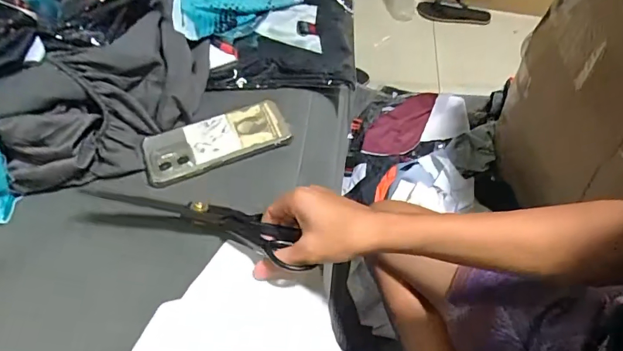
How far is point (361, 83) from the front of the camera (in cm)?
123.1

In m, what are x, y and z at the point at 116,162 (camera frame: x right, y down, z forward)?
(-0.216, -0.013, 0.503)

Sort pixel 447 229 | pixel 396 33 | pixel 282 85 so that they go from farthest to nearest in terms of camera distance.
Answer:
pixel 396 33 > pixel 282 85 > pixel 447 229

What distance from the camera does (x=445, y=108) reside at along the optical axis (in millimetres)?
1063

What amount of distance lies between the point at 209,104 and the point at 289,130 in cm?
12.7

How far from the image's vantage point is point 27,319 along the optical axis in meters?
0.393

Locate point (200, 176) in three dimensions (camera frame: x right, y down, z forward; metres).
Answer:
(-0.123, 0.003, 0.497)

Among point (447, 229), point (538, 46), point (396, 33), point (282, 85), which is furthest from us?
point (396, 33)

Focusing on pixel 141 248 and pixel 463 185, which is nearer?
pixel 141 248

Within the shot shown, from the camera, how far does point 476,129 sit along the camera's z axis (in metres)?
1.005

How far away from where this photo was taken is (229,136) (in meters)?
0.518

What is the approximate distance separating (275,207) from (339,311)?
0.431m

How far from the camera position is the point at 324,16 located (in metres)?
0.693

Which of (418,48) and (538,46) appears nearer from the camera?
(538,46)

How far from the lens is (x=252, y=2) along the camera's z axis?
68.1cm

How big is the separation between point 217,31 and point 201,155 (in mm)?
225

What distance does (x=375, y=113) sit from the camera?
1.108m

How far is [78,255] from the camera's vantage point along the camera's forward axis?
436 millimetres

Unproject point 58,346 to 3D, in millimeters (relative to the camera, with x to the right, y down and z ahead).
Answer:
(-210, 144, 372)

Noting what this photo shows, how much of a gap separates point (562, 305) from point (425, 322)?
195mm

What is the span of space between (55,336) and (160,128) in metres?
0.257

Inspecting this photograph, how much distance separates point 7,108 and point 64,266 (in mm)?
180

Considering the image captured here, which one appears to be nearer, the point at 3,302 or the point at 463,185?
the point at 3,302
